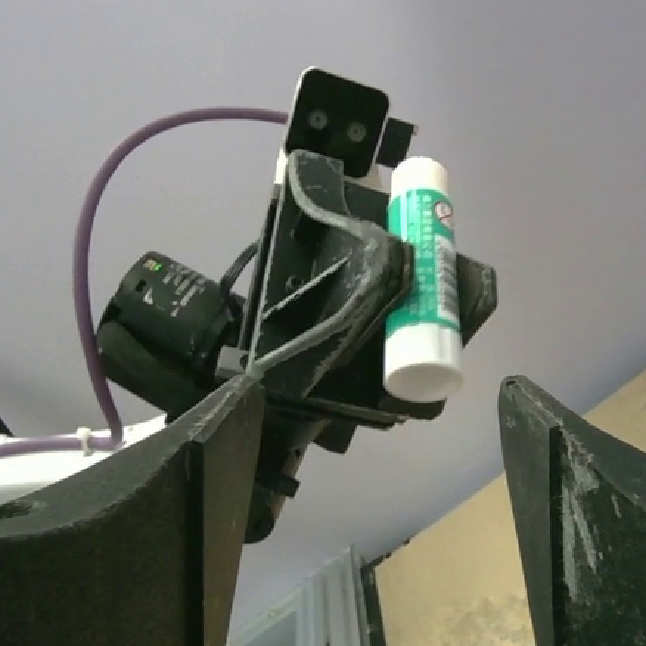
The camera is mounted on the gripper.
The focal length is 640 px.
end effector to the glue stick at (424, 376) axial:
15 mm
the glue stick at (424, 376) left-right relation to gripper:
Right
